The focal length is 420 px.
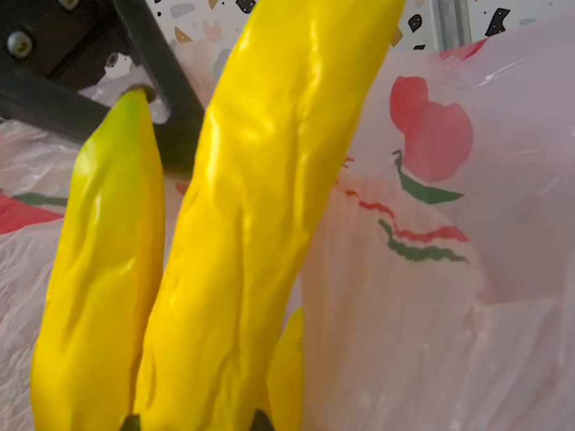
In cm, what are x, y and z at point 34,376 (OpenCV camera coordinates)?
(-5.4, 3.2, 8.1)

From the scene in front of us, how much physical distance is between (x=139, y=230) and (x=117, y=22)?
0.08 metres

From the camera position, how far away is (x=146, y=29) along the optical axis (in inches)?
4.71

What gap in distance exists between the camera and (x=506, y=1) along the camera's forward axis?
596mm

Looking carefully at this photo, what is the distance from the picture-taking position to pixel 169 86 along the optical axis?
11.9 centimetres

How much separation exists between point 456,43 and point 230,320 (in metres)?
0.69

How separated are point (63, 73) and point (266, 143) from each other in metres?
0.09

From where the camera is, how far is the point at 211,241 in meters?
0.08

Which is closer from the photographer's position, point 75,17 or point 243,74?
point 243,74

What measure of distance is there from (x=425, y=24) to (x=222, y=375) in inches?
26.78

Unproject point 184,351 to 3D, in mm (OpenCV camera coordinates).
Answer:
(-20, 24, 78)

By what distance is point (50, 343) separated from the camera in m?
0.08

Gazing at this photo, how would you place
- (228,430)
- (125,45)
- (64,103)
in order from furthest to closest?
(125,45) > (64,103) > (228,430)

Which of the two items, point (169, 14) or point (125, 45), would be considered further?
point (169, 14)

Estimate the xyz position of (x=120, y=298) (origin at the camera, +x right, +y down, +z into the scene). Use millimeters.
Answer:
(-37, 17, 87)

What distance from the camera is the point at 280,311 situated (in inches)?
3.24

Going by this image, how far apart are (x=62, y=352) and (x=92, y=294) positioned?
0.040 ft

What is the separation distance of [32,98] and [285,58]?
77mm

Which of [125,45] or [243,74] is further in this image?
[125,45]

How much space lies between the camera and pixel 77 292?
0.272ft

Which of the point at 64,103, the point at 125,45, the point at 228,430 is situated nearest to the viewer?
the point at 228,430

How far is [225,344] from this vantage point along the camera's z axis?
0.08 metres

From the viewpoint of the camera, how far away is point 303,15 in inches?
3.11
